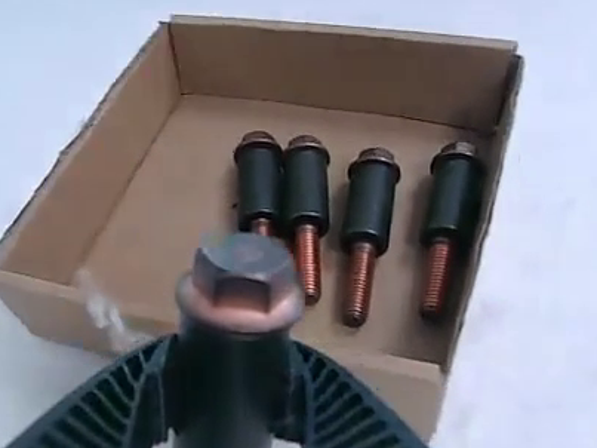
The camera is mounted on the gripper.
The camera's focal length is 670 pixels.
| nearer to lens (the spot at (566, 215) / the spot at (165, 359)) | the spot at (165, 359) |
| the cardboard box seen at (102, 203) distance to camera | 27.5 centimeters |
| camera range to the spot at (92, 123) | 26.8 centimeters |
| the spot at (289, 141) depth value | 30.1 centimeters |
